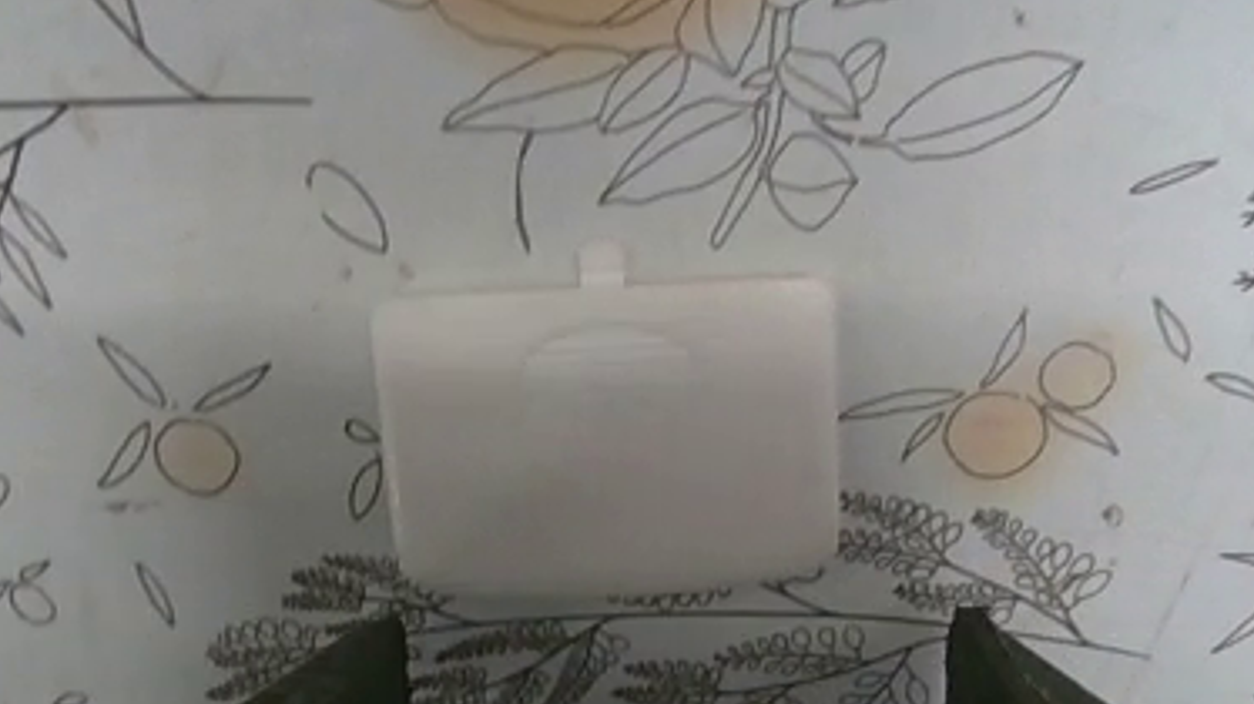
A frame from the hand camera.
The width across the small white battery cover near (605, 427) works out to 5.1 centimetres.
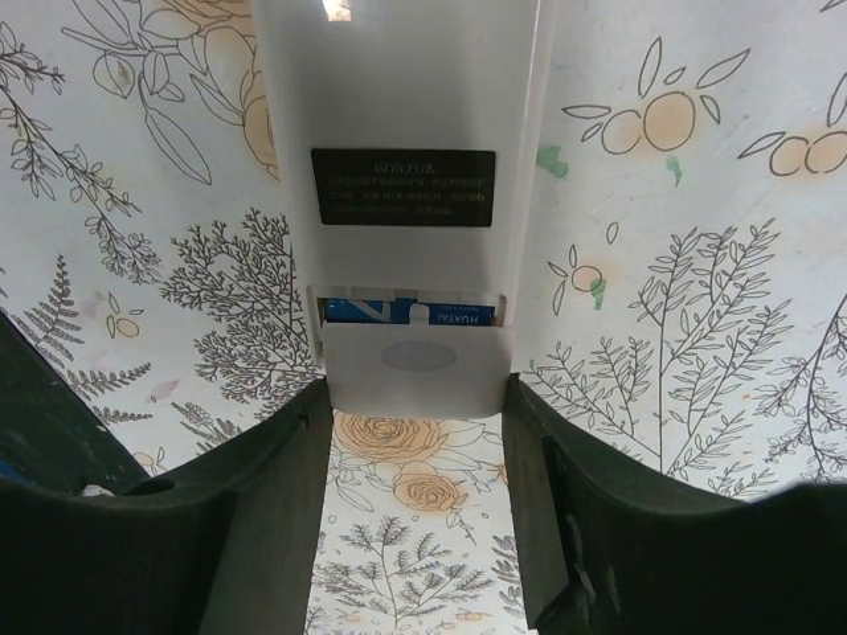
The width across the black label near (404, 187) works out to 1.6 centimetres.
